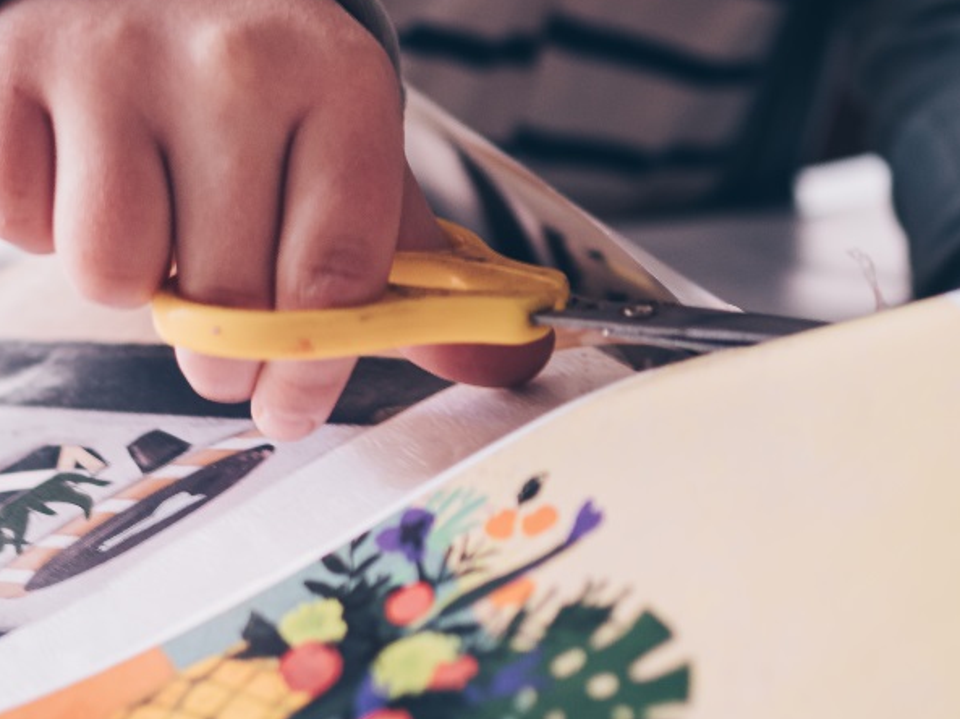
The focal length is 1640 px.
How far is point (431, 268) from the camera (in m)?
0.265
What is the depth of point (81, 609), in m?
0.260
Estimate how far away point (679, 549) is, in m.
0.234
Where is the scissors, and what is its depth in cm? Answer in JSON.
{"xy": [458, 313], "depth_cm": 25.8}
